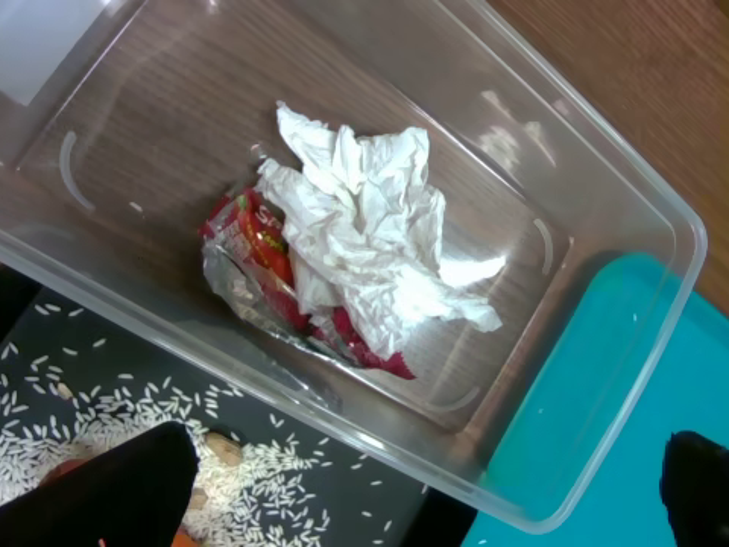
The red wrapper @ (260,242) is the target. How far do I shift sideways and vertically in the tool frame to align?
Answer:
left 8.6 cm, then down 2.3 cm
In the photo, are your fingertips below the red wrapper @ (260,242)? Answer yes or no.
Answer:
yes
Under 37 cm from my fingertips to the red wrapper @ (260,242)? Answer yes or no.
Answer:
yes
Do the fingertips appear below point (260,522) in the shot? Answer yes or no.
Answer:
no
